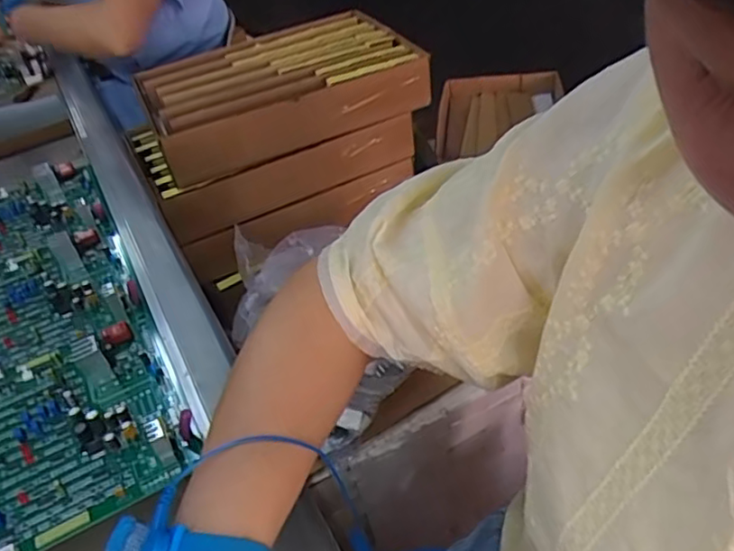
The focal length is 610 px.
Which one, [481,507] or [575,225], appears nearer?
[575,225]

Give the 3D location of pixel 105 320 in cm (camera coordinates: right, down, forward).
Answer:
(-23.8, 4.1, 55.2)

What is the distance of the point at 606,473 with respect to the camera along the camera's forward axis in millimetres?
264

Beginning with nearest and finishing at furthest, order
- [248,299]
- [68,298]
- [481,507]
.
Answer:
[68,298]
[248,299]
[481,507]

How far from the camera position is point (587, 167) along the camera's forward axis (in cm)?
26.5

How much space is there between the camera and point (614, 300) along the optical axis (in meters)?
0.260

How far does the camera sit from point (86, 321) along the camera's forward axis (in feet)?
1.815

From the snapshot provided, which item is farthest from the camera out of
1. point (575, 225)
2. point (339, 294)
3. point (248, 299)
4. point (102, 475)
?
point (248, 299)

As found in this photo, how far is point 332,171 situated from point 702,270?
633 millimetres

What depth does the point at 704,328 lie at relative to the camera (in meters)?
0.229

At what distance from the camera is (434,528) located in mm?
814

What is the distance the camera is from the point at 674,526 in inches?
9.24

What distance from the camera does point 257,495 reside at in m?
0.285

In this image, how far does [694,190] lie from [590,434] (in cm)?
11.3

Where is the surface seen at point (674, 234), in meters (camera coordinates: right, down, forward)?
(0.121, -0.016, 0.241)

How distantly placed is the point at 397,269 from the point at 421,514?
0.545 m

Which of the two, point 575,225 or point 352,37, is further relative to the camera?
point 352,37

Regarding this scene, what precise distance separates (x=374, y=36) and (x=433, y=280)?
664mm

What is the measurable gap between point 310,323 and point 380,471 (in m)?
0.380

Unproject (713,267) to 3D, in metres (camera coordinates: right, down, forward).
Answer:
(0.129, -0.003, 0.229)

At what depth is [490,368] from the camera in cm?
32.4

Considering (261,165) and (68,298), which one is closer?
(68,298)

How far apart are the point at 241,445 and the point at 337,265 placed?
0.420ft
